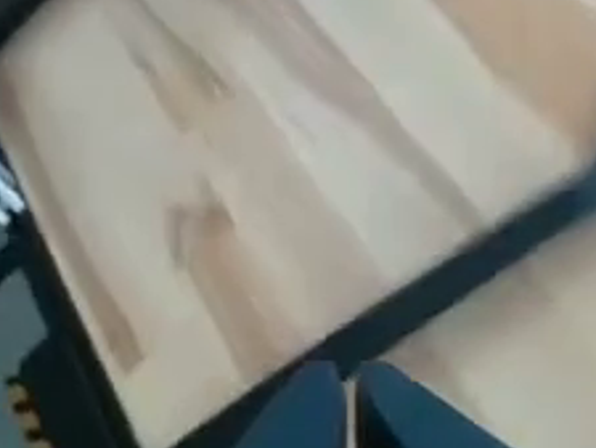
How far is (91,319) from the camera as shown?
43.7cm

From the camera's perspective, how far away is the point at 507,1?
383 millimetres

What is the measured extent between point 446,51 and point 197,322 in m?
0.169

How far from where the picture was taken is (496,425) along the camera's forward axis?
328 millimetres

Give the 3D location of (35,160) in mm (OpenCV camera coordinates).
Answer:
(-151, -36, 492)

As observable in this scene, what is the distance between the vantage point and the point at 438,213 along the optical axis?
1.204 ft

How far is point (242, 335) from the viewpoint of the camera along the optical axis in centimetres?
39.3

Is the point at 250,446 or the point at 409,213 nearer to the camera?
the point at 250,446

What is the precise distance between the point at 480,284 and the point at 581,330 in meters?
0.041

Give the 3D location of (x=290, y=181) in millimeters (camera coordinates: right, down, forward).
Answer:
(-4, -20, 407)

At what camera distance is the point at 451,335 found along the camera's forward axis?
13.68 inches

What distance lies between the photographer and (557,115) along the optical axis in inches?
14.02

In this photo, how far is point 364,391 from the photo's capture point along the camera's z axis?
0.322ft

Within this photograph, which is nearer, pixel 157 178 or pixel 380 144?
pixel 380 144

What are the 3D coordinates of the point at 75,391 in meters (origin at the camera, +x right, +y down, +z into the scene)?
(-0.112, 0.084, 0.427)

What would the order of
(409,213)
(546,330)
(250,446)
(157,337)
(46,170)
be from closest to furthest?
(250,446)
(546,330)
(409,213)
(157,337)
(46,170)

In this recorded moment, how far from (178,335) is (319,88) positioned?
135 millimetres

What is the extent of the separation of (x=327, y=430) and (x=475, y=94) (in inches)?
12.25

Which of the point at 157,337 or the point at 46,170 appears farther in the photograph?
the point at 46,170

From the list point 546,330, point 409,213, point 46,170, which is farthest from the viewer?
point 46,170

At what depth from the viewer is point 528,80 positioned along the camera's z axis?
1.203 feet

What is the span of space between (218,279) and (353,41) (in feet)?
0.427
